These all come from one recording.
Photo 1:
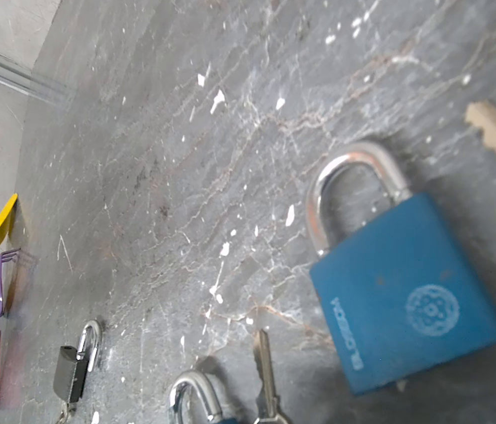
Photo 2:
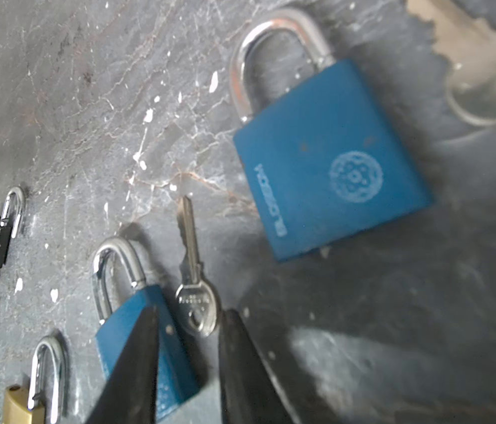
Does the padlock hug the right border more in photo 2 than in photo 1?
No.

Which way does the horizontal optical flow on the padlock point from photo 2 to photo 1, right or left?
Right.

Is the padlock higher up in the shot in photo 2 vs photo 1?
Yes.

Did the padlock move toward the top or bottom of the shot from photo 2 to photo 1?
Bottom.

